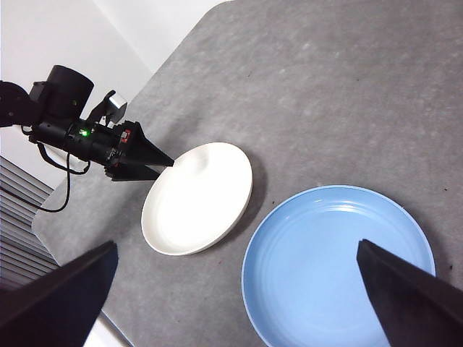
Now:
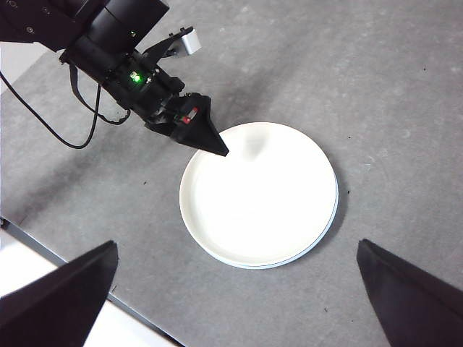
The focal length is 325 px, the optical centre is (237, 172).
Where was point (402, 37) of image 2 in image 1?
out of view
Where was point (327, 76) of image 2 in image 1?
[409, 111]
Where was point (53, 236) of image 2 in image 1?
[114, 305]
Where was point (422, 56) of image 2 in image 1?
out of view
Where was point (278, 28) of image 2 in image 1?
[344, 61]
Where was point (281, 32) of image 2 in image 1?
[347, 65]
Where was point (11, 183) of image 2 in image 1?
[84, 244]
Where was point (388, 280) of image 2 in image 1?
on the gripper
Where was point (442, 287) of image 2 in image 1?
on the gripper
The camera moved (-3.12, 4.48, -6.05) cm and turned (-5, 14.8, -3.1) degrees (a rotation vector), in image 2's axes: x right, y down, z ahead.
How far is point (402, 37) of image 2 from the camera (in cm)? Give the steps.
Match in image 1: out of view, so can't triangulate
Estimated depth ≈ 53.5 cm
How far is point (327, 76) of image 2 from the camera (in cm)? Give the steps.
Match in image 1: (409, 111)
Lens distortion: small
Corrected for the turn = (409, 111) rotated by (5, -14.8, 3.1) degrees = (318, 95)
Disparity in y = 95 − 76 = 19 px
Pixels from centre = 95 − 172 = -77 px
Depth = (focal length × move down − pixels from centre × move ahead) ÷ disparity = (325 × 4.48 − (-77) × (-6.05)) ÷ 19 = (1456 − 465.85) ÷ 19 = 990.15 ÷ 19 = 52.1 cm
